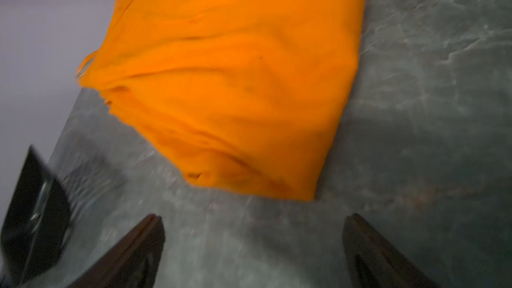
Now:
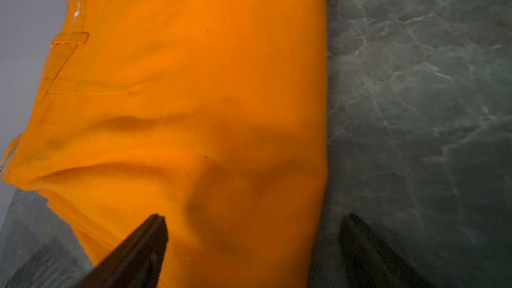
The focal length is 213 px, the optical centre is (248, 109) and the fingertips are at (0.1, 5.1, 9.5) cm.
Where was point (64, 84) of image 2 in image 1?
[133, 14]
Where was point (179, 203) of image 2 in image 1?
[236, 90]
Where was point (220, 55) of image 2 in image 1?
out of view
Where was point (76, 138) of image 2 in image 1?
[147, 52]
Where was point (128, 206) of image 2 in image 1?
[191, 97]
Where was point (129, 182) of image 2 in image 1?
[194, 79]
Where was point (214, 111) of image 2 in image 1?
[268, 29]
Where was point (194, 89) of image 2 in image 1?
[251, 13]
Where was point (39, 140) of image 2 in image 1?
[113, 53]
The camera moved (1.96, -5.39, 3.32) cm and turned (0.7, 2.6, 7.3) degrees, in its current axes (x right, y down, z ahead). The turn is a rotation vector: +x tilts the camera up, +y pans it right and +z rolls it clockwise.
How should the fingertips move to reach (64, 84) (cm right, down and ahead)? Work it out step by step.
Match in image 1: (133, 14)
Lens distortion: small, but non-square pixels can throw off triangulation
Depth by eye ≈ 20.1 cm
Right of the camera ≈ -17.5 cm
Down from the camera ≈ -2.2 cm
From the fingertips = (right, down, depth) - fingertips = (-17.5, -2.2, 20.1) - (0.1, 5.1, 9.5) = (-17.6, -7.3, 10.6) cm
Between the fingers? no
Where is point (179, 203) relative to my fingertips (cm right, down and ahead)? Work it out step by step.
Match in image 1: (236, 90)
Lens distortion: small
Corrected for the turn = (236, 90) rotated by (-0.7, -2.6, -7.3) degrees = (224, 95)
Shift in y = 95 - 203 = -108 px
Pixels from centre = 95 - 109 = -14 px
Depth = (focal length · move down - pixels from centre · move ahead) / shift = (213 · (-5.39) - (-14) · 3.32) / (-108) = (-1148.07 - (-46.48)) / (-108) = -1101.59 / (-108) = 10.2 cm
Right of the camera ≈ -3.3 cm
Down from the camera ≈ 4.2 cm
From the fingertips = (right, down, depth) - fingertips = (-3.3, 4.2, 10.2) - (0.1, 5.1, 9.5) = (-3.4, -0.9, 0.7) cm
Between the fingers? maybe
